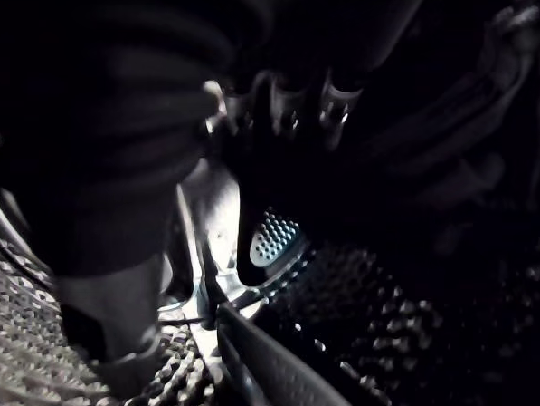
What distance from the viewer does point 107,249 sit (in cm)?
6.0

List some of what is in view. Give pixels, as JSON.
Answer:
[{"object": "perforated drum wall", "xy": [35, 374]}]

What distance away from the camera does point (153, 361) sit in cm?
8.0

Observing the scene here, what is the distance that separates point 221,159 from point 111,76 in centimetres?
7.8

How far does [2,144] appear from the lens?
0.049 m

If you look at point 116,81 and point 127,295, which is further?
point 127,295

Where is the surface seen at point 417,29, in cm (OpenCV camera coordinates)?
(3.8, -4.5, 7.9)

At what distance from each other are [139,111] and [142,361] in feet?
0.218

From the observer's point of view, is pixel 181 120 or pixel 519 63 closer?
pixel 181 120

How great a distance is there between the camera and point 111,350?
6.9cm

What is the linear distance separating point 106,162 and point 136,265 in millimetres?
27

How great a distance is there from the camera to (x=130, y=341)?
0.071 meters

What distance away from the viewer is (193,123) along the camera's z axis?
0.056 meters

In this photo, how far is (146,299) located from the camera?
0.232ft

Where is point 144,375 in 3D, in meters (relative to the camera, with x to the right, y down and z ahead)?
(-0.036, 0.050, 0.079)

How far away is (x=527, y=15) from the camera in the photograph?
0.076 metres
